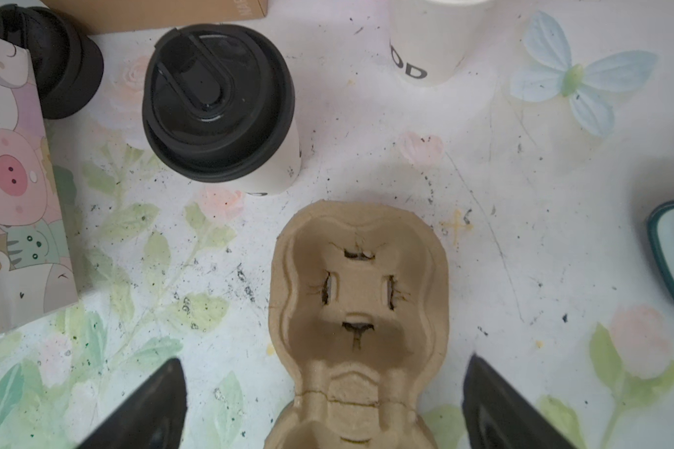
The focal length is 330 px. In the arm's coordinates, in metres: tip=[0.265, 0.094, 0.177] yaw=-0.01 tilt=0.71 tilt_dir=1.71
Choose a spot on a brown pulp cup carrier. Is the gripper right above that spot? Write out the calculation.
Brown pulp cup carrier: at (357, 312)
Going straight down, the gripper lands at: (351, 312)
Gap right in the image ≈ 0.004 m
Gap up in the image ≈ 0.000 m
Image right, in the arm's axes = (cos(yaw), sin(yaw)) = (cos(-0.01), sin(-0.01)) = (1.000, -0.010)
Image up, in the arm's axes = (-sin(yaw), cos(yaw)) = (0.010, 1.000)
Move = gap right × image right + gap up × image up = 0.004 × (1.000, -0.010) + 0.000 × (0.010, 1.000) = (0.004, 0.000) m
Target = tip + move = (0.265, 0.094) + (0.004, 0.000) = (0.269, 0.094) m
Distance to move = √(0.004² + 0.000²) = 0.004 m
Lined up (within 0.02 m)? 0.004 < 0.02, so yes
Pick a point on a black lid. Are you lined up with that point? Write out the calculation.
Black lid: at (220, 86)
Going straight down, the gripper lands at: (351, 312)
Gap right in the image ≈ -0.063 m
Gap up in the image ≈ 0.114 m
Image right, in the arm's axes = (cos(yaw), sin(yaw)) = (cos(-0.01), sin(-0.01)) = (1.000, -0.010)
Image up, in the arm's axes = (-sin(yaw), cos(yaw)) = (0.010, 1.000)
Move = gap right × image right + gap up × image up = -0.063 × (1.000, -0.010) + 0.114 × (0.010, 1.000) = (-0.062, 0.115) m
Target = tip + move = (0.265, 0.094) + (-0.062, 0.115) = (0.203, 0.209) m
Distance to move = √((-0.062)² + 0.115²) = 0.131 m
Lined up (within 0.02 m)? 0.131 ≥ 0.02, so no
